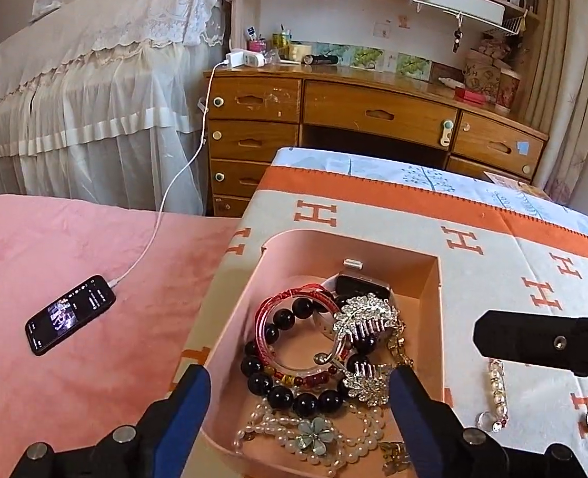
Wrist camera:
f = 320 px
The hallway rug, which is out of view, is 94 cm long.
Which one's nearer, the silver rhinestone hair comb @ column 364, row 313 or the watch @ column 357, row 281?
silver rhinestone hair comb

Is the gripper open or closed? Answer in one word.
Open

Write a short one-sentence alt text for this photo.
A gripper reaches toward a pink container of jewelry and hair accessories, with a desk in the background.

Give me the depth of the pale flower clasp @ column 316, row 432. In inches, please. Just the number.
5.8

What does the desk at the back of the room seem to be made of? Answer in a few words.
Brown varnished wood

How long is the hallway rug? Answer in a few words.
94 cm

